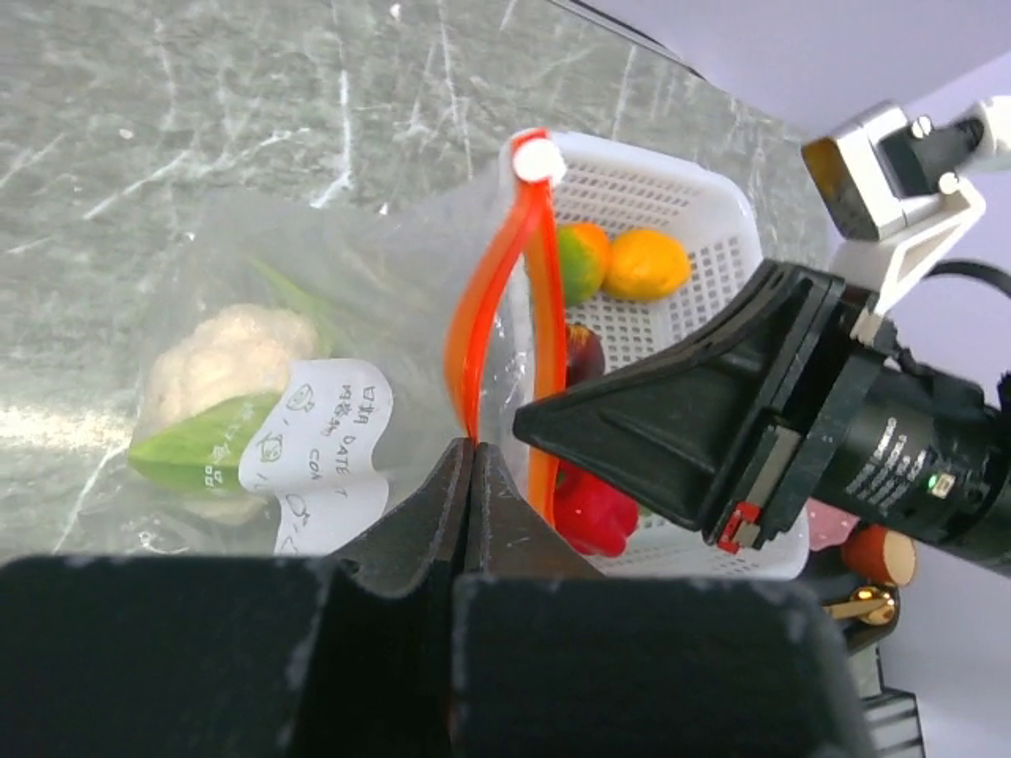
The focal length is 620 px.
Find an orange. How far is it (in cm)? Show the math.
Location: (651, 264)
Endpoints: (644, 300), (654, 231)
Size in pixels = sqrt((654 - 644)**2 + (300 - 231)**2) = 70 px
Physical size ~ 6.1 cm
Distance from the camera = focal length * physical size / size in pixels = 620 * 6.1 / 70 = 54.0 cm
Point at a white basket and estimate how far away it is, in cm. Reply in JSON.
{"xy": [620, 188], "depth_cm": 51.4}
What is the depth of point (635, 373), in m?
0.229
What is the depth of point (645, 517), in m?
0.552
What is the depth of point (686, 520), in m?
0.222
